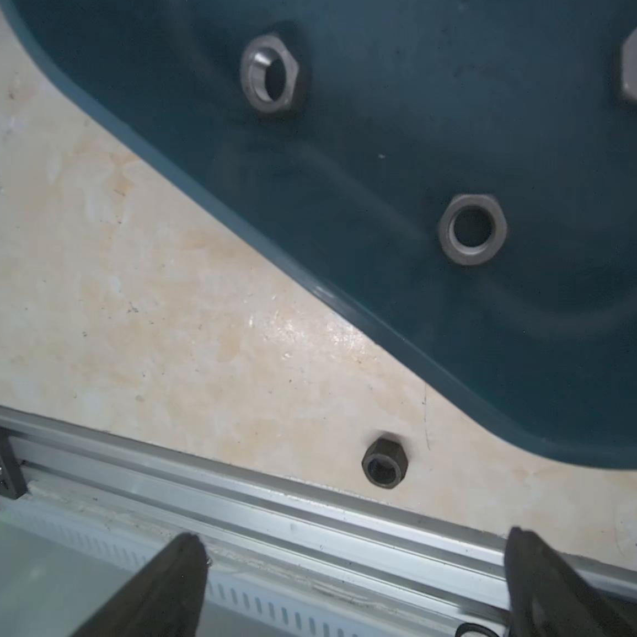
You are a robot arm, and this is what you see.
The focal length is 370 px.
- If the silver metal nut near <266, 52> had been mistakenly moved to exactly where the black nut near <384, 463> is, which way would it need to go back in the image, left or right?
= left
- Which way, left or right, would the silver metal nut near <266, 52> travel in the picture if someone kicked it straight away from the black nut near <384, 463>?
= left
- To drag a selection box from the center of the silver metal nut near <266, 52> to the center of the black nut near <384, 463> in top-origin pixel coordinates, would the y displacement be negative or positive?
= positive
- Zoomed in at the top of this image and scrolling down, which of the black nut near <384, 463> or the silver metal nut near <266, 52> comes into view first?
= the silver metal nut
